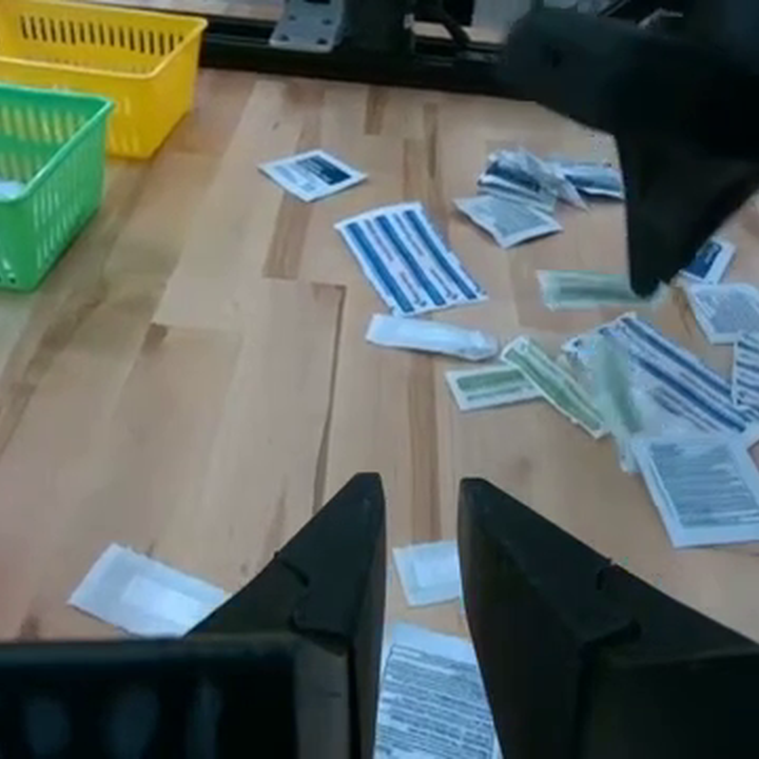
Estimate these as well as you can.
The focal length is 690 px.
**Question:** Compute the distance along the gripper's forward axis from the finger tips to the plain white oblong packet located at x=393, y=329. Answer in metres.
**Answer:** 0.217

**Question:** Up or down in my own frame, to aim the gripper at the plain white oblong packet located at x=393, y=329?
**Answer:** down

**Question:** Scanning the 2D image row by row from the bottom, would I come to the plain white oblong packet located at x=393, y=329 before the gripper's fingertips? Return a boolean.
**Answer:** False

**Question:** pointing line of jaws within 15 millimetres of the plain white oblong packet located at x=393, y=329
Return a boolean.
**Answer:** False

